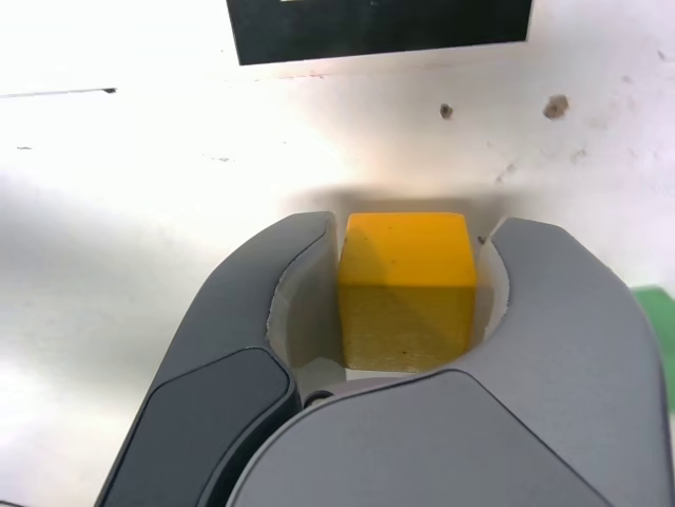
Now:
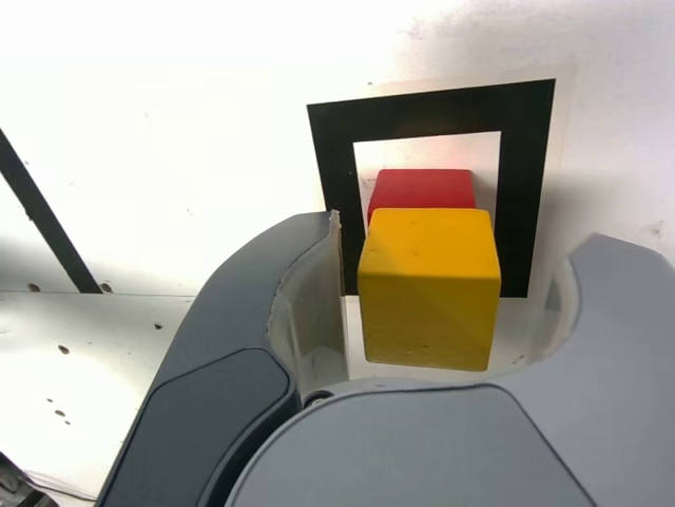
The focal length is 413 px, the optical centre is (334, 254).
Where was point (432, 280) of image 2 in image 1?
moved
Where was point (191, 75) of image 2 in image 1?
out of view
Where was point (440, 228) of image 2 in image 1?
moved
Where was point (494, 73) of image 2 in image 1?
out of view
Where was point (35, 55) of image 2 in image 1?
out of view
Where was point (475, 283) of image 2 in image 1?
moved
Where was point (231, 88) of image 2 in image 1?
out of view
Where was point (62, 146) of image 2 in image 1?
out of view
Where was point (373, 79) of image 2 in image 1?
out of view
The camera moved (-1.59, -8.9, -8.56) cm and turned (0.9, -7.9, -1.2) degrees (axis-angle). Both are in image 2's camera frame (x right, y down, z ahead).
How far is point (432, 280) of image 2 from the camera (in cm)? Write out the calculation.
In image 1: it moved, so can't triangulate
Depth by eye ≈ 11.8 cm
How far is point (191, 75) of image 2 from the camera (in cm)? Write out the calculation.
In image 1: out of view, so can't triangulate
Depth by eye ≈ 18.0 cm
